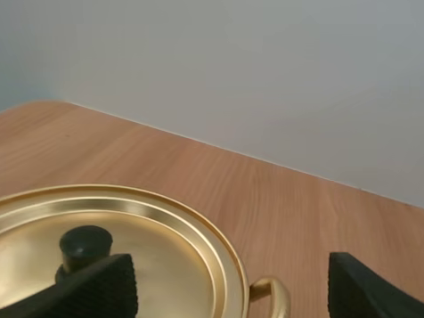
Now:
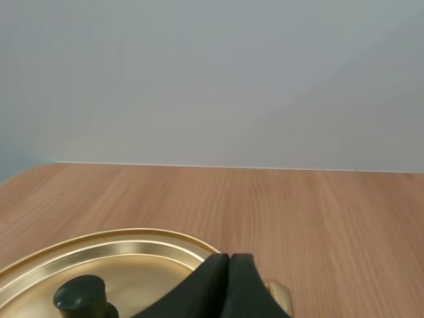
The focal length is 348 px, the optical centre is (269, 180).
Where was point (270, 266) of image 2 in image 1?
[260, 261]
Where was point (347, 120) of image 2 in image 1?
[365, 138]
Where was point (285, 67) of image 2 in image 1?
[320, 70]
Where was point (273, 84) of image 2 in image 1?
[304, 83]
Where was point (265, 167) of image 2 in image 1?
[273, 161]
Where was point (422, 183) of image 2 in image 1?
[419, 218]
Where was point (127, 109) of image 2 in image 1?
[154, 68]
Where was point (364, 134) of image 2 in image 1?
[377, 156]
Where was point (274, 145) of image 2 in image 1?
[288, 143]
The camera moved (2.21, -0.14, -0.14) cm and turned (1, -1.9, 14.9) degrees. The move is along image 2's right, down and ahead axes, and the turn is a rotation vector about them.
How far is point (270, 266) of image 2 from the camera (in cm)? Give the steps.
In image 1: (260, 261)
Lens distortion: small
With the camera's turn undone = (260, 261) rotated by (-1, 1.9, -14.9) degrees = (293, 266)
Disparity in x = 293 - 270 = 23 px
Pixels from centre = 293 - 269 = 24 px
Depth = (focal length × move right - pixels from centre × move ahead) / disparity = (348 × 2.21 - 24 × (-0.14)) / 23 = (769.08 - (-3.36)) / 23 = 772.44 / 23 = 33.6 cm
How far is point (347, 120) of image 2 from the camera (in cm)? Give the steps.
In image 1: (365, 138)
Lens distortion: small
With the camera's turn undone = (365, 138) rotated by (-1, 1.9, -14.9) degrees = (364, 119)
Disparity in x = 364 - 347 = 17 px
Pixels from centre = 364 - 269 = 95 px
Depth = (focal length × move right - pixels from centre × move ahead) / disparity = (348 × 2.21 - 95 × (-0.14)) / 17 = (769.08 - (-13.3)) / 17 = 782.38 / 17 = 46.0 cm
